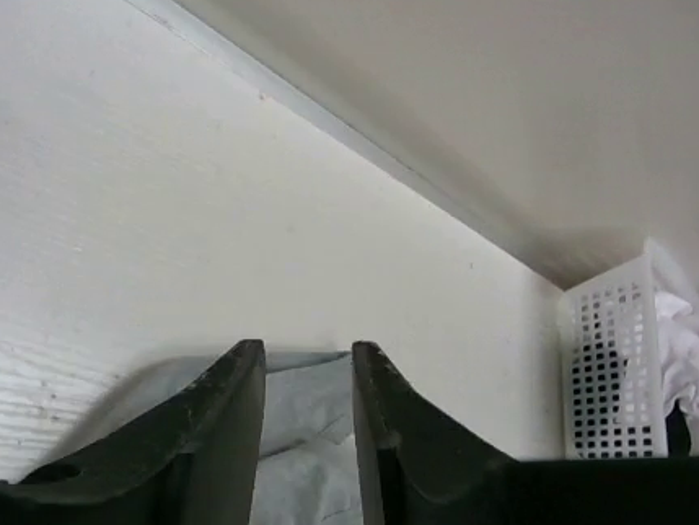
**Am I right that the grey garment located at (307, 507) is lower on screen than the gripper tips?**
Yes.

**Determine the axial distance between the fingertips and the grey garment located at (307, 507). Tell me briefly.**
That'd be 50 mm.

